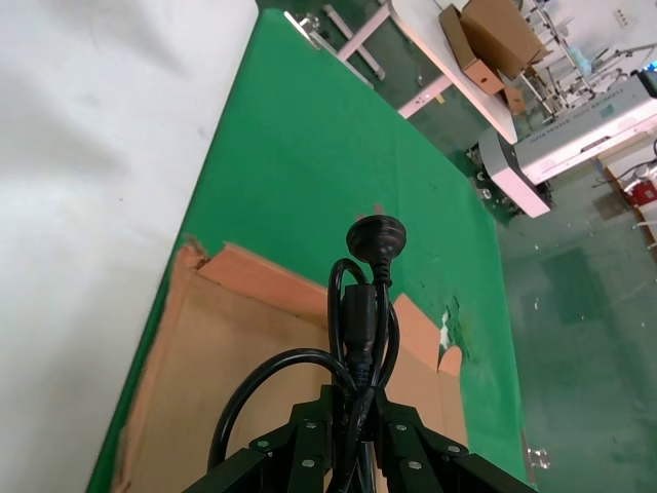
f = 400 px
* **the spot at [591, 312] depth value:** 366.5 cm.
* **the spot at [540, 198] distance from lens:** 276.3 cm.
* **the spot at [516, 146] camera distance:** 289.5 cm.
* **depth diff the spot at [156, 178] - the spot at [65, 201]:** 6.1 cm.
* **measured depth of the spot at [215, 182]:** 39.9 cm.
